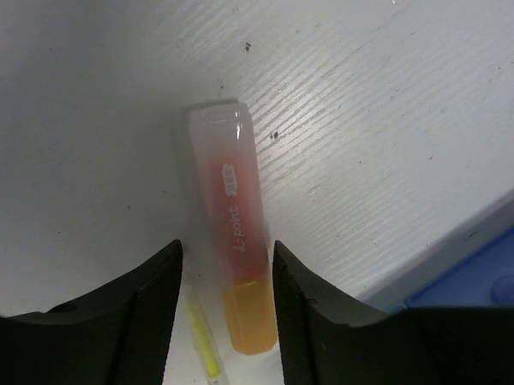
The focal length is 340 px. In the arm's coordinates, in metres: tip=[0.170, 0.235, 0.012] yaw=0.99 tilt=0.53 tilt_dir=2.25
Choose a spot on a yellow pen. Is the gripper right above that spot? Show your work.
Yellow pen: pixel (204, 345)
Where the gripper would land: (225, 246)
Offset right in the image ≈ -0.011 m
Offset up in the image ≈ -0.058 m
Image right, in the arm's axes = (cos(yaw), sin(yaw)) = (cos(0.99), sin(0.99)) = (0.549, 0.836)
Image up, in the arm's axes = (-sin(yaw), cos(yaw)) = (-0.836, 0.549)
Move = offset right × image right + offset up × image up = -0.011 × (0.549, 0.836) + (-0.058) × (-0.836, 0.549) = (0.042, -0.041) m
Goal = tip + move = (0.170, 0.235) + (0.042, -0.041) = (0.212, 0.194) m
Distance to move = √(0.042² + (-0.041)²) = 0.059 m
Lined up (within 0.02 m)? 0.059 ≥ 0.02, so no
